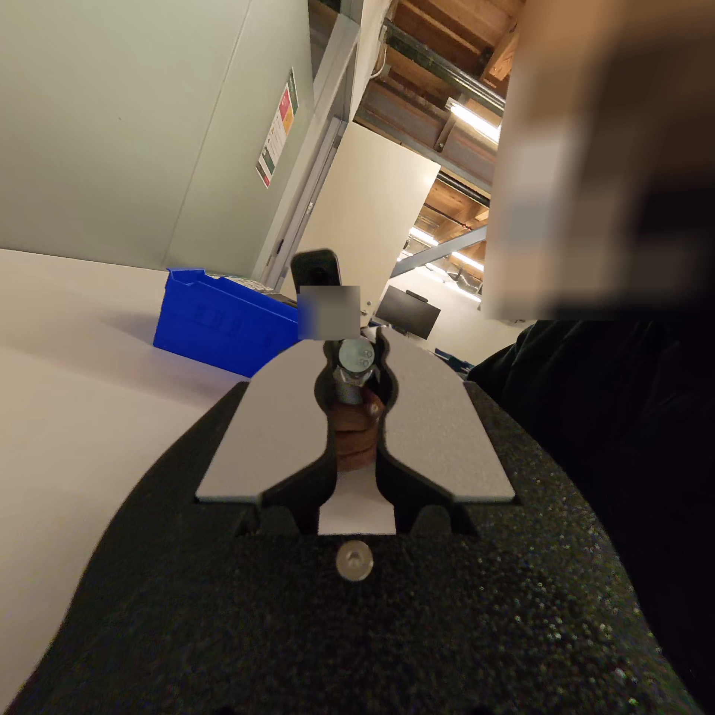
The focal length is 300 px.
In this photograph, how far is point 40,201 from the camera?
1.672 feet

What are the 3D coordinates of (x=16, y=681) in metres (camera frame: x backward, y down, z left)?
(-0.094, 0.102, 0.108)

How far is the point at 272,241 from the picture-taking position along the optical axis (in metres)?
1.978

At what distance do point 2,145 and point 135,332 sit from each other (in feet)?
1.125

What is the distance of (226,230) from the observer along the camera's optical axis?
4.273ft

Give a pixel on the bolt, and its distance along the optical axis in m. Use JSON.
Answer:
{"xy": [353, 358], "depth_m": 0.124}

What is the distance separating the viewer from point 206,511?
0.199ft

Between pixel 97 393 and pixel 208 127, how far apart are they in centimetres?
96.8

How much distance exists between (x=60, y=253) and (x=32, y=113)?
235mm

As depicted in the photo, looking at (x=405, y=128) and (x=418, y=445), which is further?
(x=405, y=128)

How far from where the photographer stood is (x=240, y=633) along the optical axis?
0.042 metres

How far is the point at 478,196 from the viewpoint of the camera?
3629 millimetres

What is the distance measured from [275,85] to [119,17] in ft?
2.723

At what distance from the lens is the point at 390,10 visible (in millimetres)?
2408

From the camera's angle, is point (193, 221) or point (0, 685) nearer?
point (0, 685)

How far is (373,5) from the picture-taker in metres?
1.863

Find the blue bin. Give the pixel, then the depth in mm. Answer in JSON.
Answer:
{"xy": [216, 325], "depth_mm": 384}

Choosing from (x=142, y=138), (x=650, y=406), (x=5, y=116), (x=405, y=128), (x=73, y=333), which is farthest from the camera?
(x=405, y=128)

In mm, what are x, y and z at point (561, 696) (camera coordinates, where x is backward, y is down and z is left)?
(-38, 43, -26)
